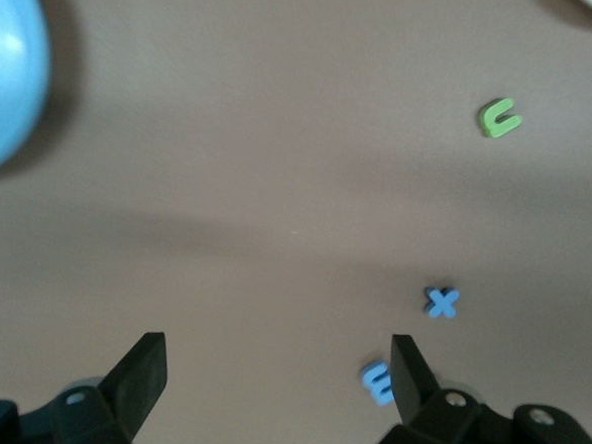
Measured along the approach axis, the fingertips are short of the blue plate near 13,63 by 12.5 centimetres.
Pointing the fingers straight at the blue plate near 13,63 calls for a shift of 19.5 centimetres left and 15.6 centimetres up.
